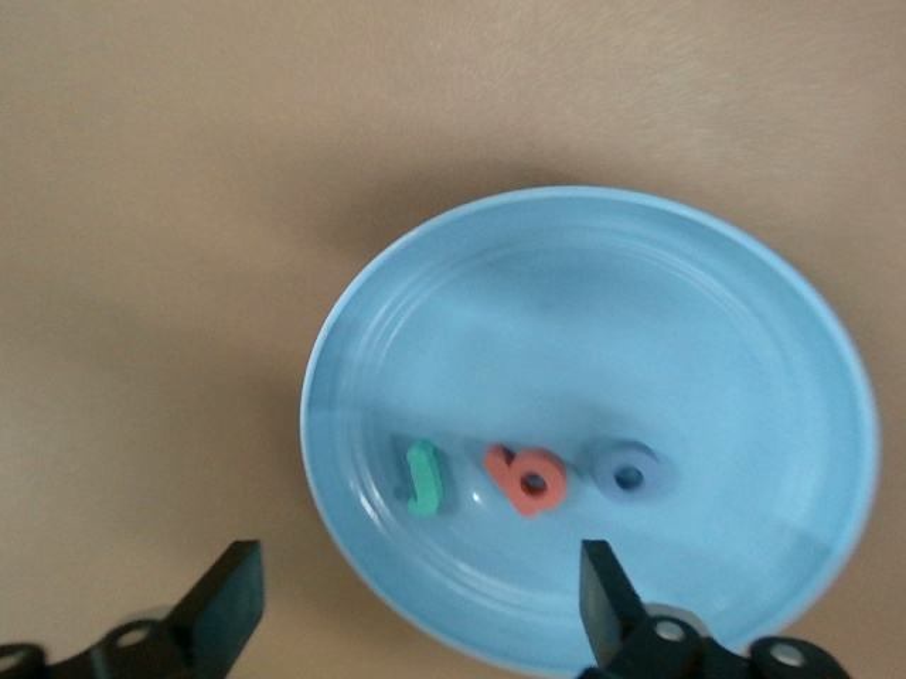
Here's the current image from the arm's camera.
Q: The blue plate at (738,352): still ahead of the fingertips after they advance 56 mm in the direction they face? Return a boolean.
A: false
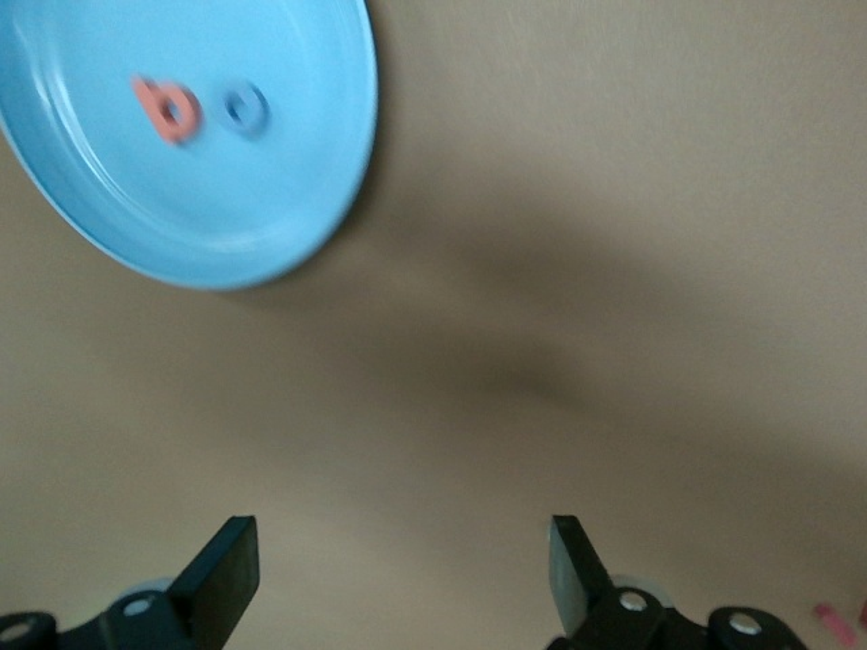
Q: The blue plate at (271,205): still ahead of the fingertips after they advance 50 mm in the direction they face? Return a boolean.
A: true
